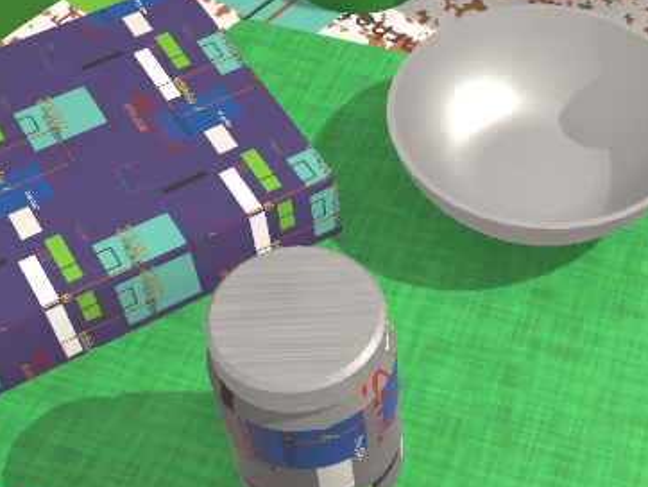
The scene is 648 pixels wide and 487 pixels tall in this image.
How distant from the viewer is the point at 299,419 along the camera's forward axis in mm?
349

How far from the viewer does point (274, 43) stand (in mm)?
576

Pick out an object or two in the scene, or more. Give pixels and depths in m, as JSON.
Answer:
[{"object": "bowl", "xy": [543, 122], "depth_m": 0.523}]

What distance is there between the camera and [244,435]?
0.365 meters

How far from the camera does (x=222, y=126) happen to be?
19.44 inches

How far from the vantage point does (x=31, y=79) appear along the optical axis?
520 millimetres

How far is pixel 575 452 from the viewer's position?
0.420 meters
